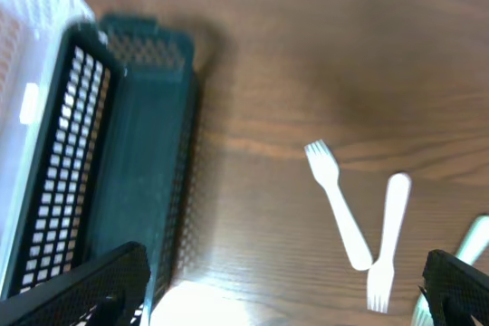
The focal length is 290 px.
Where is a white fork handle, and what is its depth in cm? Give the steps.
Pixel: (353, 239)
Opposite edges: (333, 186), (364, 269)
Apparent size = sqrt((364 - 333)**2 + (269 - 186)**2) = 89 px
Physical size ~ 10.3 cm
Depth = focal length * physical size / apparent size = 290 * 10.3 / 89 = 33.6 cm
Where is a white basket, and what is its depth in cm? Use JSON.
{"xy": [33, 21], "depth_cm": 35.9}
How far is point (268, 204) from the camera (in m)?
0.35
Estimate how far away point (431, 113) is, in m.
0.38
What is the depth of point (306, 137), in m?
0.36
